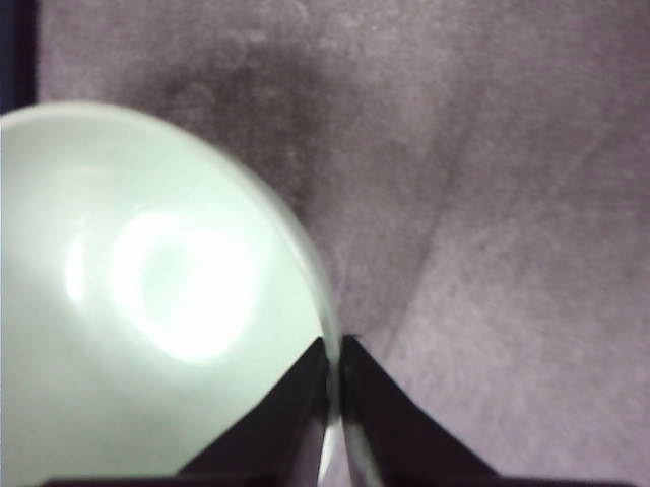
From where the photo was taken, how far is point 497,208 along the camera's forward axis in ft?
0.518

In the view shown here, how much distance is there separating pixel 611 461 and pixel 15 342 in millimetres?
207

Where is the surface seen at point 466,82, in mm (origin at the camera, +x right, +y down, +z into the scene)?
(44, -53, 154)

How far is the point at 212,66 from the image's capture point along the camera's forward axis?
0.168 m

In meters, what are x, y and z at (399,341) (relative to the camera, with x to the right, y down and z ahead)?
(0.024, 0.037, 0.171)

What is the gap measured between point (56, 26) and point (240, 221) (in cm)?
11.1

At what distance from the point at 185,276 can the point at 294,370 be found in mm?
78

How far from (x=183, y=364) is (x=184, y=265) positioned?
0.121ft

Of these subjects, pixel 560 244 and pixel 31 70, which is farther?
pixel 31 70

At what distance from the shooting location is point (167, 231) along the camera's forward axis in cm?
16.0

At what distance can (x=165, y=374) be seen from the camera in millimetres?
167

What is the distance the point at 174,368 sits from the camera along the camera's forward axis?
16.8 cm

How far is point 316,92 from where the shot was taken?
16.3 centimetres

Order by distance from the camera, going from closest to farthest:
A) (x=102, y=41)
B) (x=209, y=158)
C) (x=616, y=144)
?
(x=209, y=158)
(x=616, y=144)
(x=102, y=41)

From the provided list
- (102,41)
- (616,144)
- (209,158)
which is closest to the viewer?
(209,158)

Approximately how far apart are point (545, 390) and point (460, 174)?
0.271 feet

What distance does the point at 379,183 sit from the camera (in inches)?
6.45

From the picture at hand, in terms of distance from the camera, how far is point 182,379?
16.6 centimetres

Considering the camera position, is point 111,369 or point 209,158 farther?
point 111,369

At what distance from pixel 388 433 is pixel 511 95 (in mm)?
120

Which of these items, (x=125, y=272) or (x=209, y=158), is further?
(x=125, y=272)

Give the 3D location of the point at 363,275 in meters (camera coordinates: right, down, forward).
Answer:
(0.011, 0.012, 0.170)

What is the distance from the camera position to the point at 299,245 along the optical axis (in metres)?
0.105
